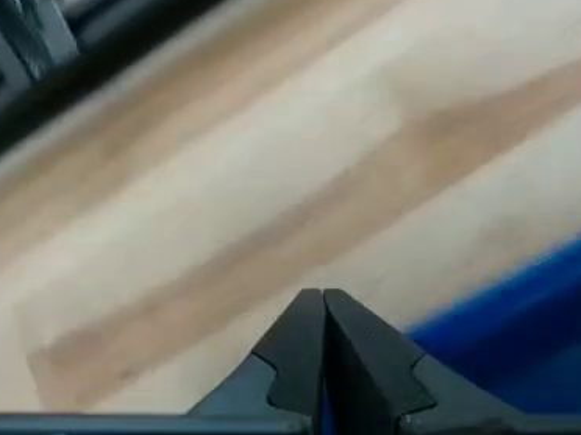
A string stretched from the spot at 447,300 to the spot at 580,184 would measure 48 millimetres.
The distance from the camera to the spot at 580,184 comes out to 140 millimetres.
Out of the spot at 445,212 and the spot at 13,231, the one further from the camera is the spot at 13,231.
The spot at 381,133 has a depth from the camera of 155 millimetres.
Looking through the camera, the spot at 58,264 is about 171 millimetres away.
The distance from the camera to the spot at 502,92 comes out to 150 millimetres.
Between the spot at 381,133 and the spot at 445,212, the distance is 31 millimetres.
